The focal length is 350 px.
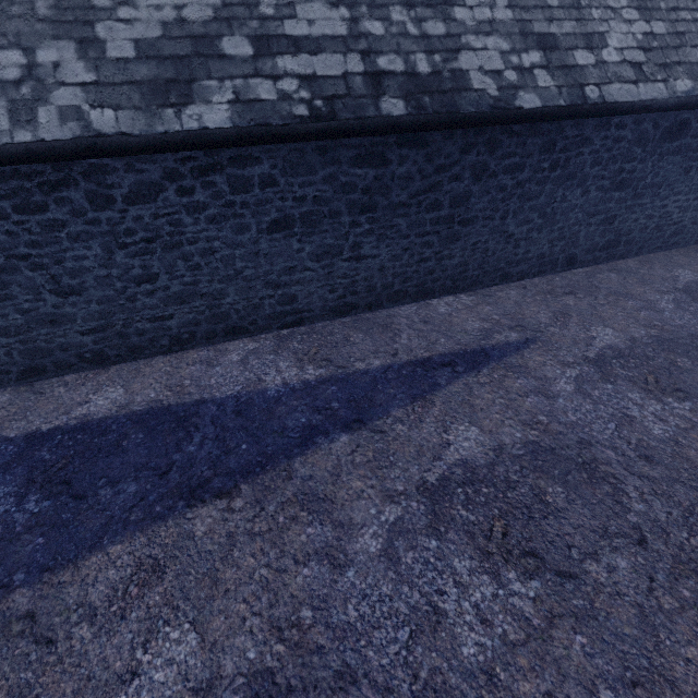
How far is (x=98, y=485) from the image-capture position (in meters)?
3.71

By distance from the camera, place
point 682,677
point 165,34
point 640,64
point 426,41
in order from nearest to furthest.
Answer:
point 682,677 → point 165,34 → point 426,41 → point 640,64

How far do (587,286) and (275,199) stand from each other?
602 centimetres

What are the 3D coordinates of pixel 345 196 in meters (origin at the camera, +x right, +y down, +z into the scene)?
(-0.05, -2.13, 4.89)

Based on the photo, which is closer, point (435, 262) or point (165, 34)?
point (165, 34)

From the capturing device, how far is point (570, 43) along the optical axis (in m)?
5.22

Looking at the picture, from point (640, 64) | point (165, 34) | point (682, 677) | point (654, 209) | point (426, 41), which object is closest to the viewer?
point (682, 677)

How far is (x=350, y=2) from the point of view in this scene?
4516 millimetres

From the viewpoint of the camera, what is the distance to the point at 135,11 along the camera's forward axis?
12.9ft

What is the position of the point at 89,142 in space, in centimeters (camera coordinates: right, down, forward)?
(-263, -210, 354)

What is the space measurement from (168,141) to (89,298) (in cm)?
231

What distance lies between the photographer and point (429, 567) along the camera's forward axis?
3.03 meters

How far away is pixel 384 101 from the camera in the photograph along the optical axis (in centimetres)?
436

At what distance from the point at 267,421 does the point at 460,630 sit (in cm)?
280

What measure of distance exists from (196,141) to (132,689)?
4889mm

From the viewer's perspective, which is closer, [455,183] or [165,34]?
[165,34]

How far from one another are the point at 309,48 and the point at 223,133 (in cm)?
164

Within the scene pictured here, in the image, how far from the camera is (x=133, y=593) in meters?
2.93

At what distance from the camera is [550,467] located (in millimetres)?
3746

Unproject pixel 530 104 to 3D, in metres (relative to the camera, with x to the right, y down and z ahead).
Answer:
(2.51, -3.39, 4.83)

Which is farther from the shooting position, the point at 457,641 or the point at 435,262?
the point at 435,262

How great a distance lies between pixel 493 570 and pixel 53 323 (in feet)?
19.2

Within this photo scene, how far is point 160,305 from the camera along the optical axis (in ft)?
16.3
